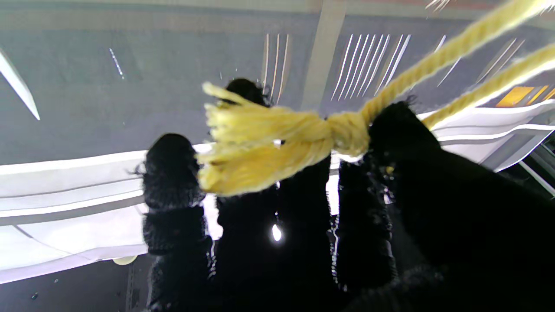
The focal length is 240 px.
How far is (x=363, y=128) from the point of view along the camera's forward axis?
91 mm

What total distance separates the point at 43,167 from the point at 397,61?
47.8 centimetres

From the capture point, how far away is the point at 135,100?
0.253 metres

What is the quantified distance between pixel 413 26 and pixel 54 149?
0.456 meters

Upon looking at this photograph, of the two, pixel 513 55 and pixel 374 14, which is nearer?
pixel 374 14

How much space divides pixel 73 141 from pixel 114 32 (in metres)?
0.138

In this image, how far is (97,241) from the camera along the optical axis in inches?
16.75

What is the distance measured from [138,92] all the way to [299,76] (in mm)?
184

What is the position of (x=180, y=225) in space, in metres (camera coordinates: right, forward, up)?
(-0.036, 0.091, -0.025)

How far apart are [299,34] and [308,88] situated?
7.2 centimetres

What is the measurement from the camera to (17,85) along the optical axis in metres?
0.211

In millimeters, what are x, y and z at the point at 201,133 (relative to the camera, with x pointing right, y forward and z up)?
(-97, 309, 34)

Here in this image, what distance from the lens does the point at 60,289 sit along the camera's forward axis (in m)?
1.422

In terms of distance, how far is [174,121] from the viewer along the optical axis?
28.6 cm

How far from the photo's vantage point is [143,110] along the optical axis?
26.3 cm

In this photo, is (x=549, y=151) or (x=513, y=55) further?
(x=549, y=151)

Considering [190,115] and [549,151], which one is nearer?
[190,115]

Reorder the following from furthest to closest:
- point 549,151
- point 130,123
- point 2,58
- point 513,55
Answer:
point 549,151 > point 513,55 > point 130,123 > point 2,58

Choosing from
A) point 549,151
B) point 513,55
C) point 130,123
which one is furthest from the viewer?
point 549,151

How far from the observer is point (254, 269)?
89 mm

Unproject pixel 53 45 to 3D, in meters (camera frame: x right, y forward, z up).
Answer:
(-0.190, 0.199, 0.098)

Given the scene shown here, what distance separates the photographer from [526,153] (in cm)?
75.5

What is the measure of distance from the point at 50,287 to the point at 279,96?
197.8 centimetres
